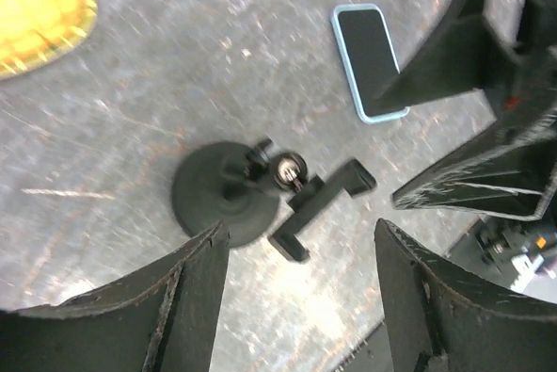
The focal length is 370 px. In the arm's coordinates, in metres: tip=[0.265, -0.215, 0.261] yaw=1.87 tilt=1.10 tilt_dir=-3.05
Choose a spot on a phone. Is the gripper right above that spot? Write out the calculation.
Phone: pixel (358, 24)
Where the gripper would land: (215, 241)
Error right in the picture: about 0.170 m
Error up in the picture: about 0.275 m
Picture right, in the arm's axes = (cos(yaw), sin(yaw)) = (cos(1.87), sin(1.87)) = (-0.295, 0.956)
Picture up, in the arm's axes = (-sin(yaw), cos(yaw)) = (-0.956, -0.295)
Move = error right * picture right + error up * picture up = 0.170 * (-0.295, 0.956) + 0.275 * (-0.956, -0.295) = (-0.313, 0.081) m
New position = tip + move = (0.265, -0.215) + (-0.313, 0.081) = (-0.048, -0.134) m
Distance to move = sqrt((-0.313)^2 + 0.081^2) = 0.323 m
Lined up (within 0.02 m)? 0.323 >= 0.02, so no
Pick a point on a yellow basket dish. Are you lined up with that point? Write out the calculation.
Yellow basket dish: pixel (49, 7)
Where the gripper would land: (215, 241)
Error right in the picture: about -0.160 m
Error up in the picture: about 0.208 m
Picture right, in the arm's axes = (cos(yaw), sin(yaw)) = (cos(1.87), sin(1.87)) = (-0.295, 0.956)
Picture up, in the arm's axes = (-sin(yaw), cos(yaw)) = (-0.956, -0.295)
Move = error right * picture right + error up * picture up = -0.160 * (-0.295, 0.956) + 0.208 * (-0.956, -0.295) = (-0.152, -0.214) m
New position = tip + move = (0.265, -0.215) + (-0.152, -0.214) = (0.113, -0.429) m
Distance to move = sqrt((-0.152)^2 + (-0.214)^2) = 0.262 m
Lined up (within 0.02 m)? 0.262 >= 0.02, so no
